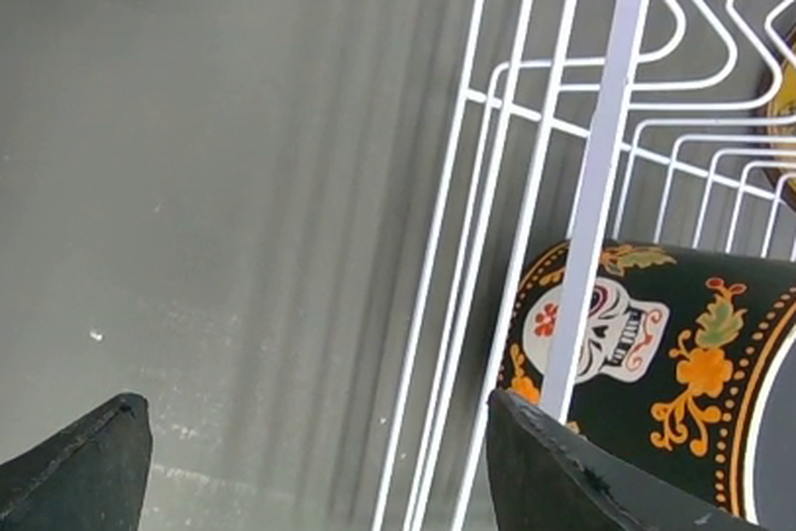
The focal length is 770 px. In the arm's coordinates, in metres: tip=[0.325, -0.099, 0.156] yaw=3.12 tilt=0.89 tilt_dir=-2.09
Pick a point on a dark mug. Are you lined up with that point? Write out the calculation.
Dark mug: pixel (746, 379)
Going straight down, the gripper lands at: (117, 328)
Gap right in the image ≈ 0.152 m
Gap up in the image ≈ -0.011 m
Image right, in the arm's axes = (cos(yaw), sin(yaw)) = (cos(3.12), sin(3.12)) = (-1.000, 0.022)
Image up, in the arm's axes = (-sin(yaw), cos(yaw)) = (-0.022, -1.000)
Move = gap right · image right + gap up · image up = 0.152 · (-1.000, 0.022) + (-0.011) · (-0.022, -1.000) = (-0.152, 0.014) m
New position = tip + move = (0.325, -0.099) + (-0.152, 0.014) = (0.173, -0.085) m
Length of the move = √((-0.152)² + 0.014²) = 0.153 m
Lined up (within 0.02 m)? 0.153 ≥ 0.02, so no
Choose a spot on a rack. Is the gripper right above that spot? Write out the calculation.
Rack: pixel (642, 126)
Going straight down, the gripper lands at: (117, 328)
Gap right in the image ≈ 0.247 m
Gap up in the image ≈ 0.081 m
Image right, in the arm's axes = (cos(yaw), sin(yaw)) = (cos(3.12), sin(3.12)) = (-1.000, 0.022)
Image up, in the arm's axes = (-sin(yaw), cos(yaw)) = (-0.022, -1.000)
Move = gap right · image right + gap up · image up = 0.247 · (-1.000, 0.022) + 0.081 · (-0.022, -1.000) = (-0.249, -0.076) m
New position = tip + move = (0.325, -0.099) + (-0.249, -0.076) = (0.076, -0.175) m
Length of the move = √((-0.249)² + (-0.076)²) = 0.260 m
Lined up (within 0.02 m)? 0.260 ≥ 0.02, so no
